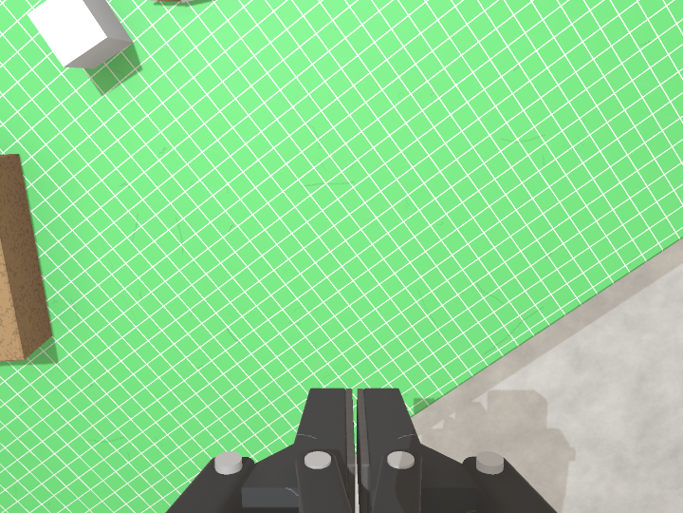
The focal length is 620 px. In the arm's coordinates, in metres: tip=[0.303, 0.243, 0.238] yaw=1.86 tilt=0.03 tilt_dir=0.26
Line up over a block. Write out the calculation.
Block: at (80, 31)
Spot straight below the gripper: (346, 225)
Error right in the image ≈ -0.118 m
Error up in the image ≈ 0.095 m
Image right, in the arm's axes = (cos(yaw), sin(yaw)) = (cos(1.86), sin(1.86)) = (-0.285, 0.958)
Image up, in the arm's axes = (-sin(yaw), cos(yaw)) = (-0.958, -0.285)
Move = error right · image right + error up · image up = -0.118 · (-0.285, 0.958) + 0.095 · (-0.958, -0.285) = (-0.057, -0.140) m
Goal = tip + move = (0.303, 0.243) + (-0.057, -0.140) = (0.246, 0.103) m
Distance to move = √((-0.057)² + (-0.140)²) = 0.151 m
Lined up already (within 0.02 m)? 0.151 ≥ 0.02, so no
